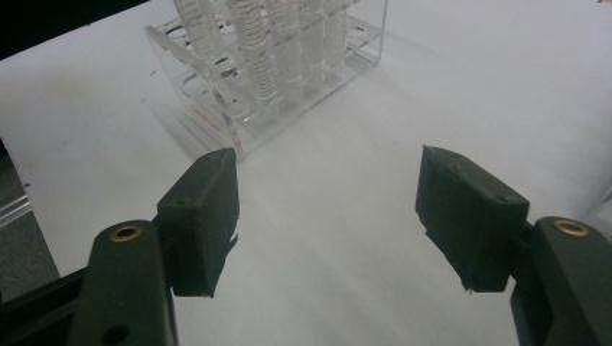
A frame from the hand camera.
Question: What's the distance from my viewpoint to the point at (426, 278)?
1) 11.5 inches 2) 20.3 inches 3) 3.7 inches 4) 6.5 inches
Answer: 4

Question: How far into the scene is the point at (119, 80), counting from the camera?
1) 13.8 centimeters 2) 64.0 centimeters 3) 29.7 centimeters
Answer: 3

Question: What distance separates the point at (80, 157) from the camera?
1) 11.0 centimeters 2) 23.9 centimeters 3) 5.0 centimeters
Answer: 2

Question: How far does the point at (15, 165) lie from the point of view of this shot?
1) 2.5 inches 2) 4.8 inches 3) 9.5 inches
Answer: 3

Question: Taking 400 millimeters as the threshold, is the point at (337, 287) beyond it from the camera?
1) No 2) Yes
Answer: 1

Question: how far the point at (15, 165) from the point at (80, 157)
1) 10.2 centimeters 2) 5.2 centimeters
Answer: 2

